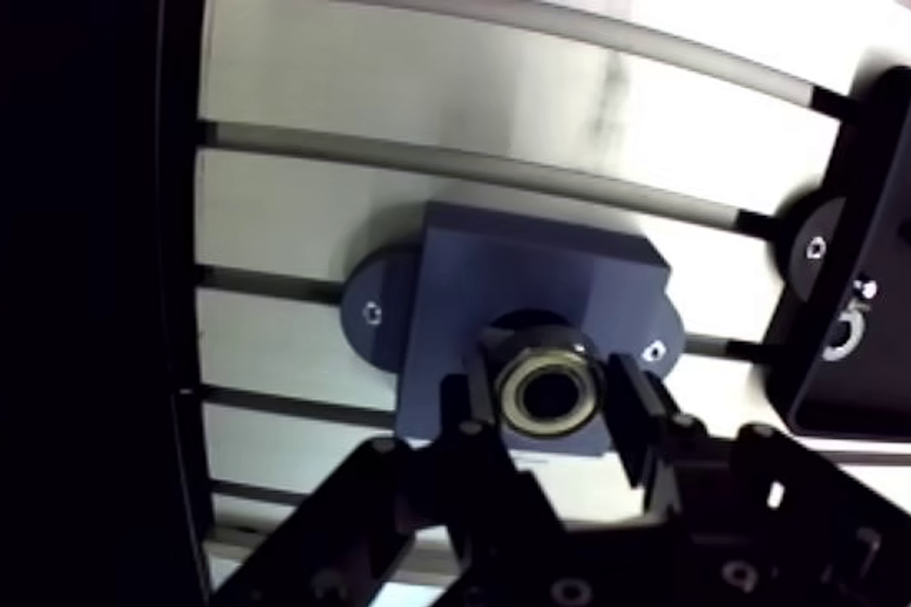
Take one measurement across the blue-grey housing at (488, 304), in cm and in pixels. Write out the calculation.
Physical size ≈ 10.4 cm
Endpoints: (349, 342), (663, 258)
Apparent size = √((663 − 349)² + (342 − 258)²) = 325 px
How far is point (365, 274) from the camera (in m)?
0.20
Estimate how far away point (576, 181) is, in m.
0.20
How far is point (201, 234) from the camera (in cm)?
20.1
